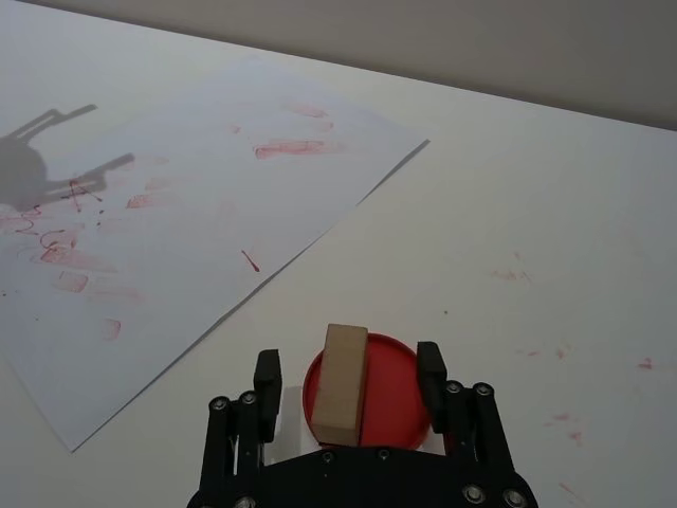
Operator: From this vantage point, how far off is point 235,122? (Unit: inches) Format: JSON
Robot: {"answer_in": 13.7}
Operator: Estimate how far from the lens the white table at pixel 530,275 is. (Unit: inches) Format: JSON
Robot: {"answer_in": 9.9}
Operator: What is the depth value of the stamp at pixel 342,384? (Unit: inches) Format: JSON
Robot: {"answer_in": 7.0}
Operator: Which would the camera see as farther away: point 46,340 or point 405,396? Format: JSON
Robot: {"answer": "point 46,340"}
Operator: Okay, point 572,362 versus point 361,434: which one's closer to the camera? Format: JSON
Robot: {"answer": "point 361,434"}
